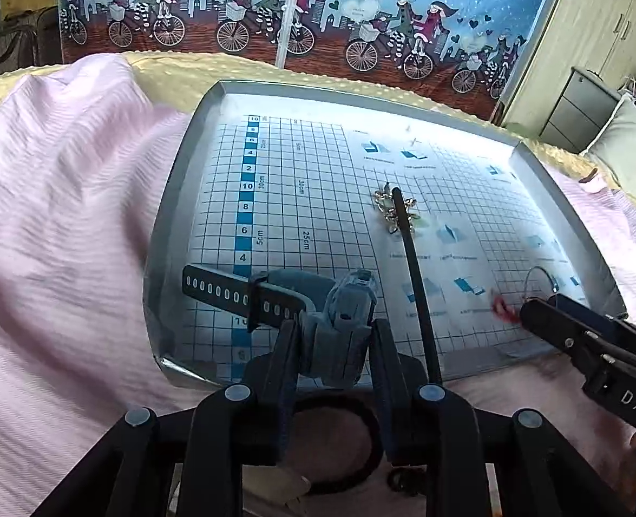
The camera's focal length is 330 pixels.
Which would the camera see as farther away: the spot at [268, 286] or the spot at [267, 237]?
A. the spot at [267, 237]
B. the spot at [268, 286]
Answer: A. the spot at [267, 237]
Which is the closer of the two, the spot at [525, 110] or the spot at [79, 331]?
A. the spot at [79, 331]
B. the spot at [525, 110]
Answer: A. the spot at [79, 331]
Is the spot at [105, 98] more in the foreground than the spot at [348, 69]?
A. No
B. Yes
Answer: B. Yes
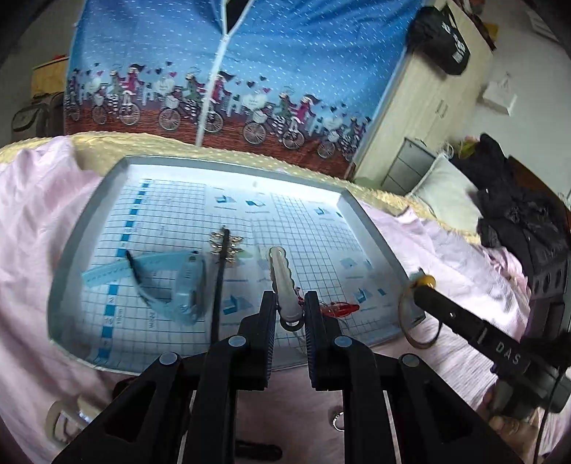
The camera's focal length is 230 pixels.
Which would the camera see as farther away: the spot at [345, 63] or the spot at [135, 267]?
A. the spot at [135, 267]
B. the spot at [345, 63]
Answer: B. the spot at [345, 63]
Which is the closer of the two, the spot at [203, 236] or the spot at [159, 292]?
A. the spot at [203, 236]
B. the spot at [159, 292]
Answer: B. the spot at [159, 292]
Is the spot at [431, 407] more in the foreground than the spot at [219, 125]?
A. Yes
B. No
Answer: A. Yes
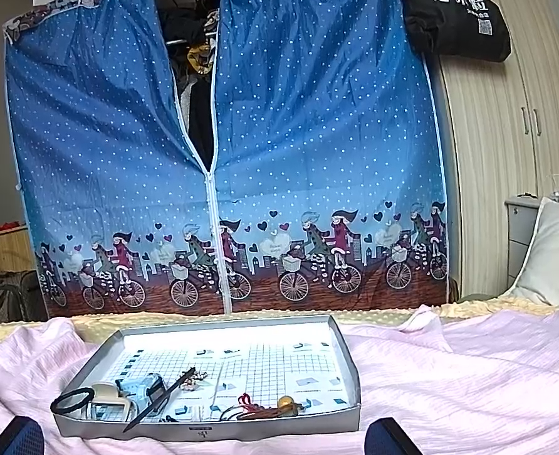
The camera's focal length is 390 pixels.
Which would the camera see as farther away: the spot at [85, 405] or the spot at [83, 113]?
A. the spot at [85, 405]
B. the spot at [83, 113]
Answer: B. the spot at [83, 113]
